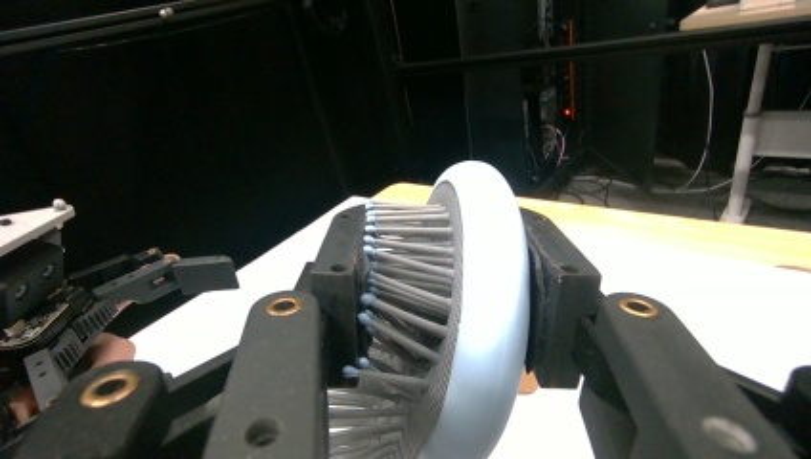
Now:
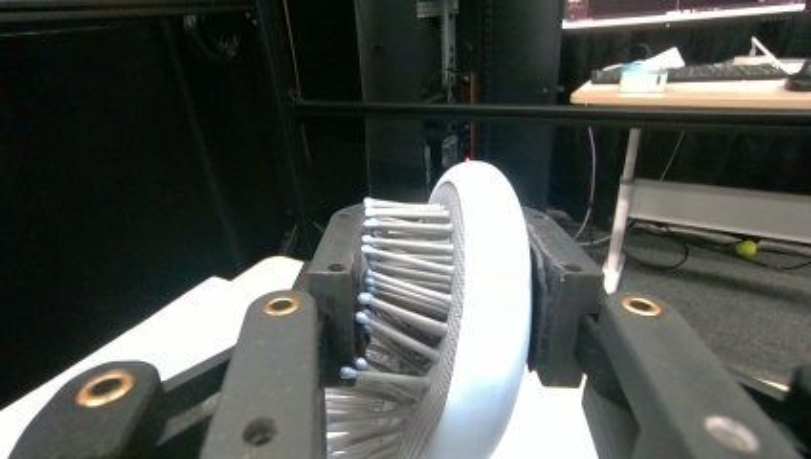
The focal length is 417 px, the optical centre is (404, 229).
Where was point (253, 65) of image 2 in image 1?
[360, 36]
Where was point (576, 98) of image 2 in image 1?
[688, 24]
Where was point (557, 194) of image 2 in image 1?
[667, 140]
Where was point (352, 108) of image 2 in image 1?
[451, 64]
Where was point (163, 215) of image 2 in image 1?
[294, 174]
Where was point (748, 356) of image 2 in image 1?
out of view
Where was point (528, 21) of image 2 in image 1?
out of view
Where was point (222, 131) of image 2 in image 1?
[337, 98]
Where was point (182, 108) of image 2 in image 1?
[305, 79]
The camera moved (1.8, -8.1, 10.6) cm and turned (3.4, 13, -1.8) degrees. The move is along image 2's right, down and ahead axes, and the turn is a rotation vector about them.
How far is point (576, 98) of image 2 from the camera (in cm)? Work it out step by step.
Same point in image 1: (688, 24)
Lens distortion: small
Corrected for the turn = (688, 24) rotated by (-3.4, -13, 1.8) degrees = (566, 81)
Disparity in y = 81 − 98 = -17 px
Pixels from centre = 81 − 229 = -148 px
Depth = (focal length × move down − pixels from centre × move ahead) ÷ disparity = (417 × (-8.1) − (-148) × 10.6) ÷ (-17) = (-3377.7 − (-1568.8)) ÷ (-17) = -1808.9 ÷ (-17) = 106.4 cm
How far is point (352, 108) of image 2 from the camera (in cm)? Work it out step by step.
Same point in image 1: (451, 64)
Lens distortion: small
Corrected for the turn = (451, 64) rotated by (-3.4, -13, 1.8) degrees = (361, 92)
Disparity in y = 92 − 108 = -16 px
Pixels from centre = 92 − 229 = -137 px
Depth = (focal length × move down − pixels from centre × move ahead) ÷ disparity = (417 × (-8.1) − (-137) × 10.6) ÷ (-16) = (-3377.7 − (-1452.2)) ÷ (-16) = -1925.5 ÷ (-16) = 120.3 cm
